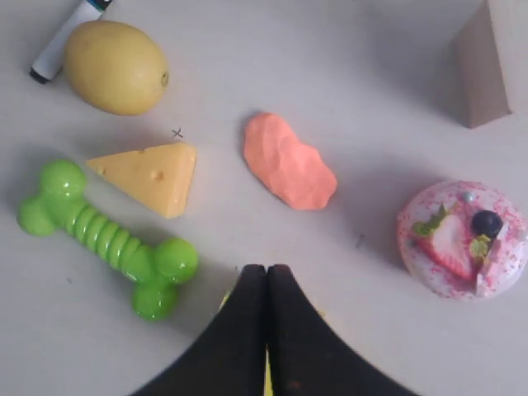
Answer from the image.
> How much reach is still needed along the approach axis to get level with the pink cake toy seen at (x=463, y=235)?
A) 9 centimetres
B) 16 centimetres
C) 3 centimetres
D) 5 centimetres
A
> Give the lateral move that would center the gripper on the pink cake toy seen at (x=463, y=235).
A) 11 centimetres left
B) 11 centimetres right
B
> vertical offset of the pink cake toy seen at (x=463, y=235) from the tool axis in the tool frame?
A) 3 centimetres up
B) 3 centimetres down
B
